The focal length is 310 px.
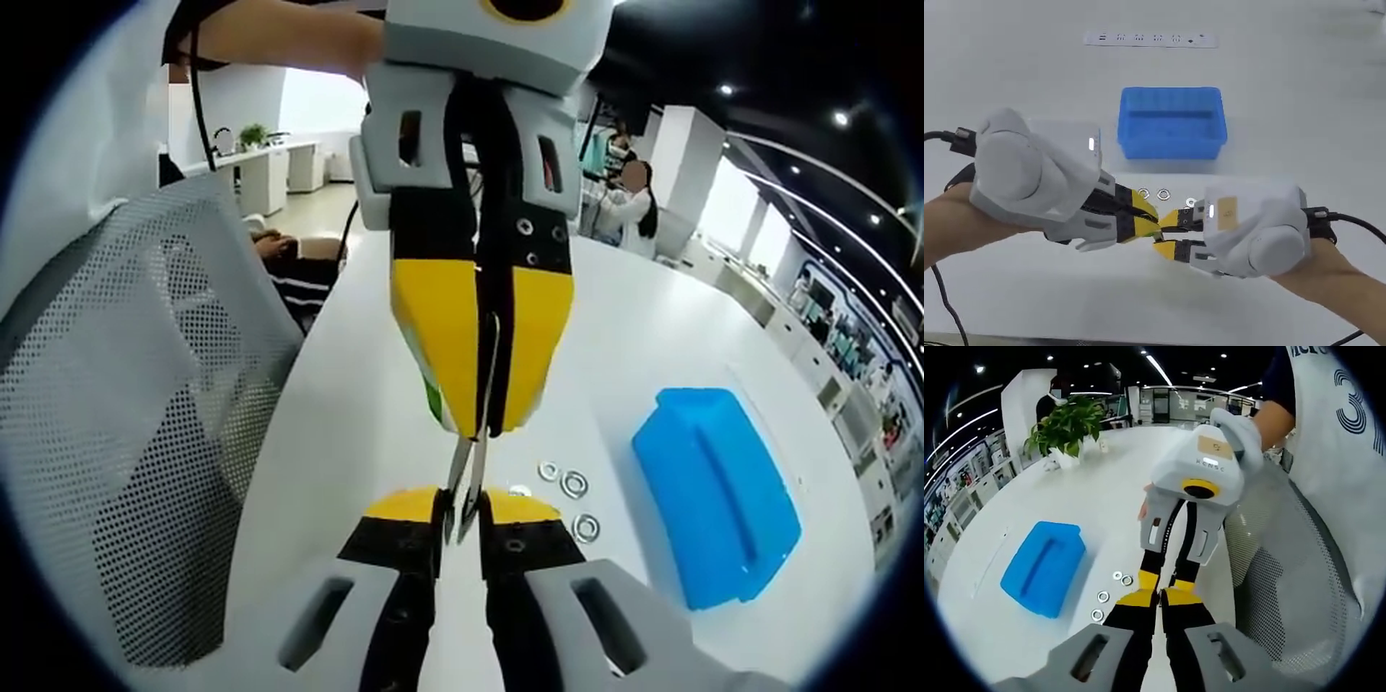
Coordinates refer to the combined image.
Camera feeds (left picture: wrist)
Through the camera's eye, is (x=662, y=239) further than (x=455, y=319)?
Yes

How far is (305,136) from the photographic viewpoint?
3.124 m

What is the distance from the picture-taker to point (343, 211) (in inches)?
109.51

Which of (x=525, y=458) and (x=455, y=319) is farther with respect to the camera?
(x=525, y=458)

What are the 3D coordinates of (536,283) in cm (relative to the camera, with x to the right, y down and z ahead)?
(2.0, -1.9, 8.2)

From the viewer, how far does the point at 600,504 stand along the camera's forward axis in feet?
0.553

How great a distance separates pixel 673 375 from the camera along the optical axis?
301mm

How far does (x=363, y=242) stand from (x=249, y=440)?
0.323 m

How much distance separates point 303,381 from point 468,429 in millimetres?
169

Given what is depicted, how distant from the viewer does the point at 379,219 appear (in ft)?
0.249

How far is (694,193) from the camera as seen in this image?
2.846m

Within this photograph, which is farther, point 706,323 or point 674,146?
point 674,146

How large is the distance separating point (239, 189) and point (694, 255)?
4913mm

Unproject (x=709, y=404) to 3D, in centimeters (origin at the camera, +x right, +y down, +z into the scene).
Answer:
(22.6, 4.7, 21.1)

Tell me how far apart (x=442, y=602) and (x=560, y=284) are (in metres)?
0.149

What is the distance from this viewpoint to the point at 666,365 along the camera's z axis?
12.40 inches

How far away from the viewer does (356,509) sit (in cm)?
14.2
